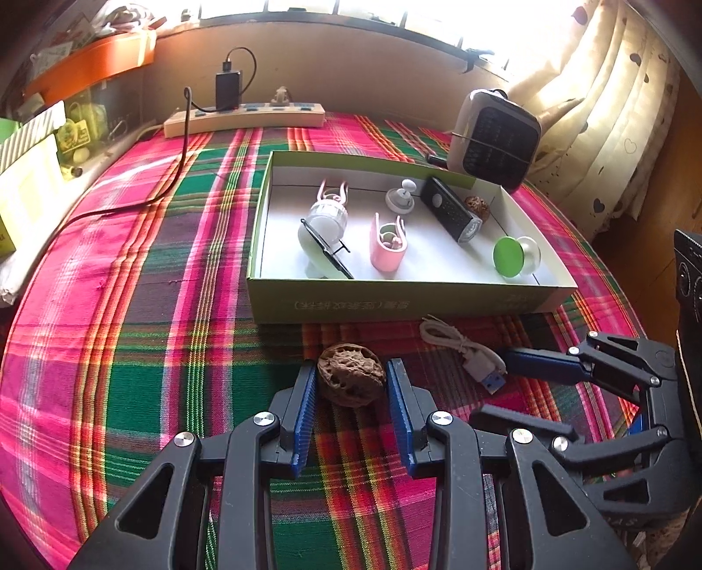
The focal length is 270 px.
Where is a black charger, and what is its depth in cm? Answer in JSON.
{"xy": [228, 91], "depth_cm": 28.2}
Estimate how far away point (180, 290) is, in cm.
14.0
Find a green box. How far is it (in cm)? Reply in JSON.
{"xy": [395, 303], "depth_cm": 13.6}
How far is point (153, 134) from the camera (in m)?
0.291
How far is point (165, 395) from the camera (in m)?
0.103
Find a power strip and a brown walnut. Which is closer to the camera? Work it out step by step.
Power strip: pixel (246, 119), depth: about 31.0 cm
Brown walnut: pixel (350, 380), depth: about 10.4 cm
Depths: 10.4 < 31.0
Closer: brown walnut
